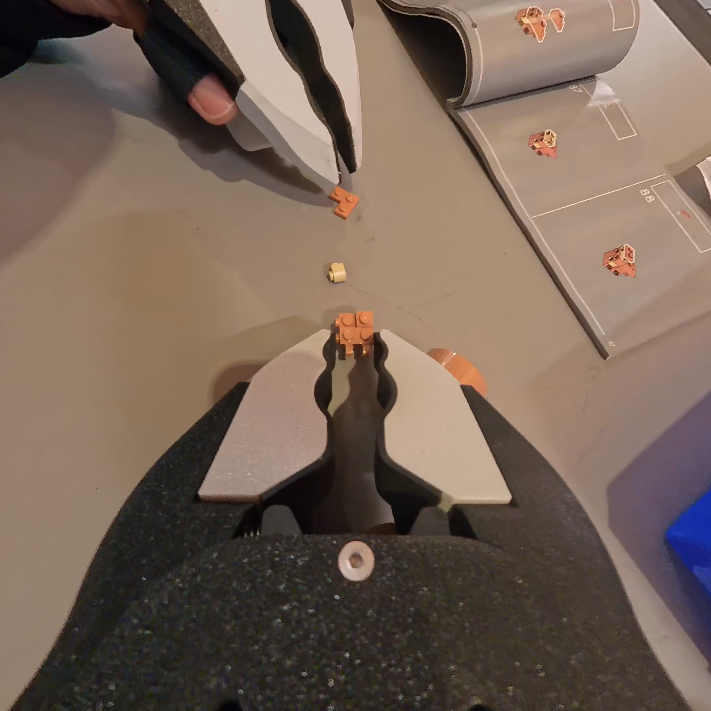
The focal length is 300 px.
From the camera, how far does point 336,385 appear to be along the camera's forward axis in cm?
15.0

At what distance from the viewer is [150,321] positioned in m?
0.15

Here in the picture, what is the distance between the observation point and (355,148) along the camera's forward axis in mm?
155

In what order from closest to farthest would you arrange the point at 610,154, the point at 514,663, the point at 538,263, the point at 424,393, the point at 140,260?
the point at 514,663, the point at 424,393, the point at 140,260, the point at 538,263, the point at 610,154

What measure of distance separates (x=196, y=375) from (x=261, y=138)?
4.92 inches

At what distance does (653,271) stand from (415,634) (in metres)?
0.24

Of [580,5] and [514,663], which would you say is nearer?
[514,663]

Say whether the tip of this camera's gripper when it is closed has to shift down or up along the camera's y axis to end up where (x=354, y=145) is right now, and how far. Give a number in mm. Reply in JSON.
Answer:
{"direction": "up", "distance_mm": 99}

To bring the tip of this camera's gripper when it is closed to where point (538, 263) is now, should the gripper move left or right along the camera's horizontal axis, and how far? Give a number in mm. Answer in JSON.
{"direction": "right", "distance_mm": 112}

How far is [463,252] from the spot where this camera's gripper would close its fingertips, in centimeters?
9.0

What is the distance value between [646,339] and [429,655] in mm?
210

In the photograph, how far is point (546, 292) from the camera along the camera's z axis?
176 mm

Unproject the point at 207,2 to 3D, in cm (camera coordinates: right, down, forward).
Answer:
(-5.3, -12.7, 10.7)

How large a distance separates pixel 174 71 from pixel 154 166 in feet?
0.22

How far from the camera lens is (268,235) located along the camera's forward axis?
6.65 inches

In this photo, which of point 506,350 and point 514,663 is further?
point 506,350

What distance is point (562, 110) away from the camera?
211 millimetres

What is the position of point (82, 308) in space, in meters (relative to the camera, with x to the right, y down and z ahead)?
(-0.135, -0.023, 0.148)

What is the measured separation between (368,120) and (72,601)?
0.29m

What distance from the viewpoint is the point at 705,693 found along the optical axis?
5.06 inches

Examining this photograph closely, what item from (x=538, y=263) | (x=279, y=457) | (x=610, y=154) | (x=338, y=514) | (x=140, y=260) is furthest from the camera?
(x=610, y=154)

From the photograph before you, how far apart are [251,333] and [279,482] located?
10.3 cm

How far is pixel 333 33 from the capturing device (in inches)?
5.30

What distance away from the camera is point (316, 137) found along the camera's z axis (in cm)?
13.9

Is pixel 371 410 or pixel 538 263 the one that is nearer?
pixel 371 410

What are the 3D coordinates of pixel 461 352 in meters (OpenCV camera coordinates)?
(0.057, -0.002, 0.161)

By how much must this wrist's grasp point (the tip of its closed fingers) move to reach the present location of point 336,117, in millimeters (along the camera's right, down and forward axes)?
(-9, -110, 6)
